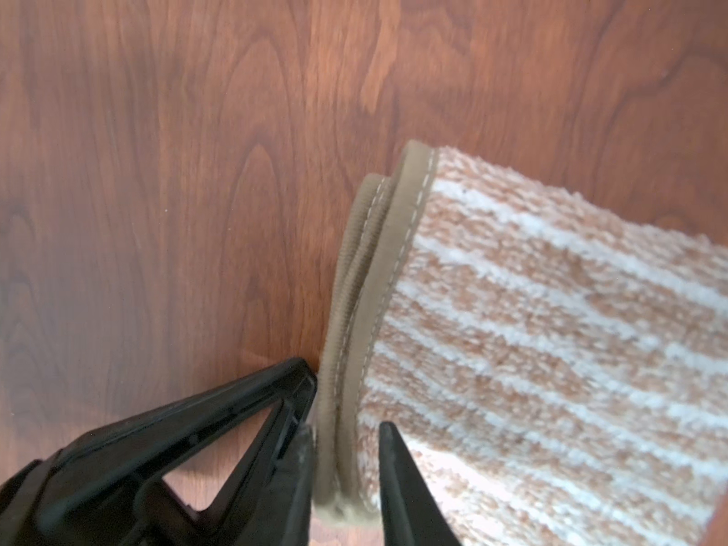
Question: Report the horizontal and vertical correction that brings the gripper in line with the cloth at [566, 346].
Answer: 6.9 cm to the right, 2.3 cm up

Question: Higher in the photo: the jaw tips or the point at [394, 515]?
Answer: the jaw tips

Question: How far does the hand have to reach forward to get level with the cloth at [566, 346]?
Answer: approximately 1.6 cm

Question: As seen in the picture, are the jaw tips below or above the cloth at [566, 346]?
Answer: below

